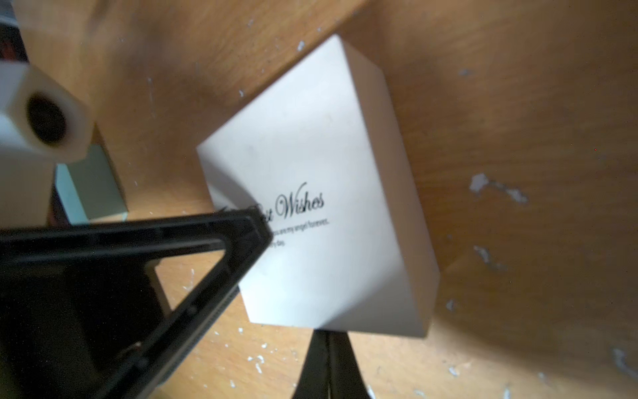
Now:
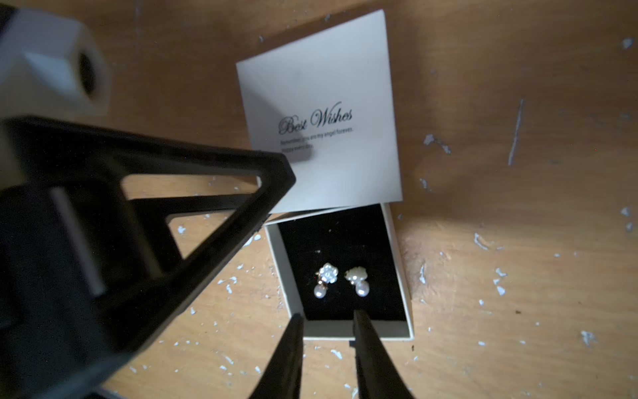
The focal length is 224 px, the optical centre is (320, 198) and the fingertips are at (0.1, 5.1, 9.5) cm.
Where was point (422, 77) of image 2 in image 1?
[448, 85]
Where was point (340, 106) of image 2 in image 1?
[306, 188]
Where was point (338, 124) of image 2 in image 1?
[308, 214]
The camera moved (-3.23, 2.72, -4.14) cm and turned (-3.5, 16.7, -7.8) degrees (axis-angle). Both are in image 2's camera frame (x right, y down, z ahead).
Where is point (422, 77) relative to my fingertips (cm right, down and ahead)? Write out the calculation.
Match in image 1: (448, 85)
Lens distortion: small
With the camera's turn undone = (448, 85) rotated by (3.5, -16.7, 7.8) degrees = (387, 95)
Disparity in x = 387 - 422 = -35 px
Pixels from centre = 387 - 320 = 67 px
Depth = (focal length · move right - pixels from centre · move ahead) / disparity = (224 · (-3.23) - 67 · (-4.14)) / (-35) = (-723.52 - (-277.38)) / (-35) = -446.14 / (-35) = 12.7 cm
Right of the camera ≈ 5.8 cm
Down from the camera ≈ -6.3 cm
Offset = (right, down, depth) - fingertips = (5.8, -6.3, 12.7) - (0.1, 5.1, 9.5) = (5.7, -11.4, 3.2) cm
Between the fingers? no
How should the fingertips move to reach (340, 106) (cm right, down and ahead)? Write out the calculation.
Match in image 1: (306, 188)
Lens distortion: small
With the camera's turn undone = (306, 188) rotated by (3.5, -16.7, 7.8) degrees = (240, 167)
Disparity in x = 240 - 340 = -100 px
Pixels from centre = 240 - 320 = -80 px
Depth = (focal length · move right - pixels from centre · move ahead) / disparity = (224 · (-3.23) - (-80) · (-4.14)) / (-100) = (-723.52 - 331.2) / (-100) = -1054.72 / (-100) = 10.5 cm
Right of the camera ≈ 0.9 cm
Down from the camera ≈ -4.1 cm
Offset = (right, down, depth) - fingertips = (0.9, -4.1, 10.5) - (0.1, 5.1, 9.5) = (0.8, -9.2, 1.0) cm
Between the fingers? no
